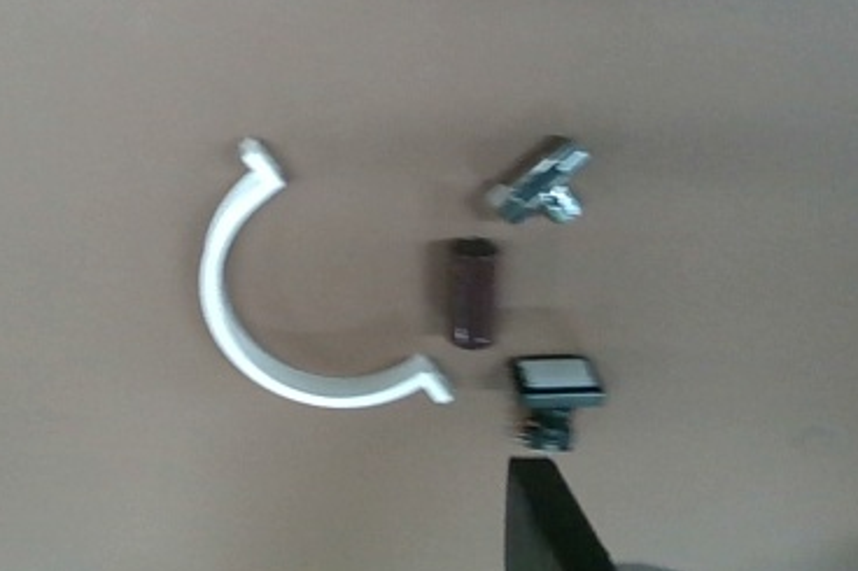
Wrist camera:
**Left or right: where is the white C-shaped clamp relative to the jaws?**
right

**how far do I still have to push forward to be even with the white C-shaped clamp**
38 centimetres

